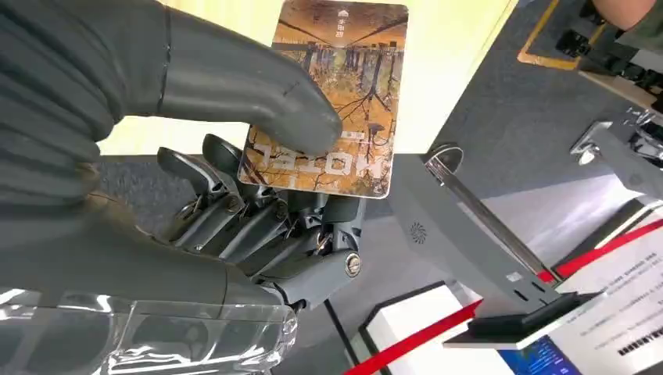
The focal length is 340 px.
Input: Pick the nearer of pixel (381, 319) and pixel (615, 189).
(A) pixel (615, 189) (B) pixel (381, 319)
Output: B
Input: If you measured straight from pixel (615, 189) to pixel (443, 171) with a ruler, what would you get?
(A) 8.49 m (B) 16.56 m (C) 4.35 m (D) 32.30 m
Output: C
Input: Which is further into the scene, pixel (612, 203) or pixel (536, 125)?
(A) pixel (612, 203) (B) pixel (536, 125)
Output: A
